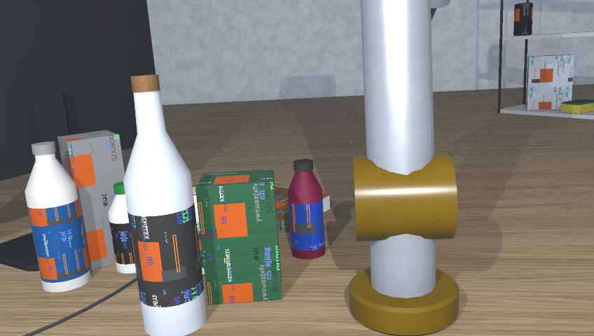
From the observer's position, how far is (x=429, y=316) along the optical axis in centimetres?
57.4

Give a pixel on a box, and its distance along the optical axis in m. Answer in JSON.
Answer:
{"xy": [94, 187], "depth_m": 0.803}

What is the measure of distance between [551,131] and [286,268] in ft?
4.17

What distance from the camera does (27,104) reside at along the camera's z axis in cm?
86.7

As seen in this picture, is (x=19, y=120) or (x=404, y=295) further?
(x=19, y=120)

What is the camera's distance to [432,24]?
303.4cm

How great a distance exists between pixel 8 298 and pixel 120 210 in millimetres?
194

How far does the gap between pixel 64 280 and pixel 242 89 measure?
8.579 ft

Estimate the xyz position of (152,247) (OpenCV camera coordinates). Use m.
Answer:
(-0.162, 0.089, 0.585)

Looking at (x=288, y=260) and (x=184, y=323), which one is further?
(x=288, y=260)

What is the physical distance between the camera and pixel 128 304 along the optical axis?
70.1 cm

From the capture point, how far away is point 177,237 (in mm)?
590

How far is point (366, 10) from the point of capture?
57.2cm

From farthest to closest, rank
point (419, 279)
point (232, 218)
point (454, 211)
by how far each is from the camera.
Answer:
point (232, 218)
point (419, 279)
point (454, 211)

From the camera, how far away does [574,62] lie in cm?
297.7

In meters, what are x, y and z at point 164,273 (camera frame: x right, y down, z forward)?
(-0.150, 0.119, 0.592)

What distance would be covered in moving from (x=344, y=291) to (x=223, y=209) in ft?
0.65

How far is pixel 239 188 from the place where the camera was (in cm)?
65.0
